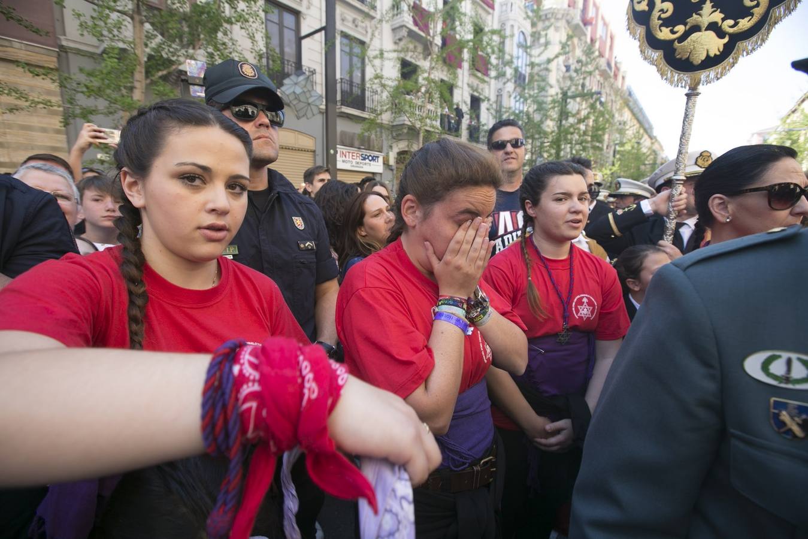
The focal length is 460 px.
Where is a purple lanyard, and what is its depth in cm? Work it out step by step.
Location: (555, 287)
Opposite edges: (532, 234), (569, 339)
Size in the image = sqrt((569 - 532)^2 + (339 - 234)^2) = 111 px
Physical size ≈ 27.1 cm
Depth = focal length * physical size / size in the image = 460 * 27.1 / 111 = 112.3 cm
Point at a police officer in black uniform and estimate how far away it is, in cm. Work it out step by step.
Location: (277, 205)
Opposite edges: (231, 59), (330, 352)
Size in the image = sqrt((330 - 231)^2 + (352 - 59)^2) = 309 px
Physical size ≈ 79.8 cm
Depth = focal length * physical size / size in the image = 460 * 79.8 / 309 = 118.8 cm
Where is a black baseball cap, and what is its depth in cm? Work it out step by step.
Location: (238, 82)
Opposite edges: (204, 76), (277, 91)
Size in the image = sqrt((277 - 204)^2 + (91 - 76)^2) = 75 px
Physical size ≈ 18.2 cm
Depth = focal length * physical size / size in the image = 460 * 18.2 / 75 = 111.6 cm
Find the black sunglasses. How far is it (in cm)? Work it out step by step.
Location: (254, 111)
Opposite edges: (229, 106), (284, 119)
Size in the image = sqrt((284 - 229)^2 + (119 - 106)^2) = 57 px
Physical size ≈ 13.7 cm
Depth = focal length * physical size / size in the image = 460 * 13.7 / 57 = 110.6 cm
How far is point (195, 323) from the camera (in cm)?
69.4
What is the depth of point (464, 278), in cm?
79.6
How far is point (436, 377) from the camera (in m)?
0.73
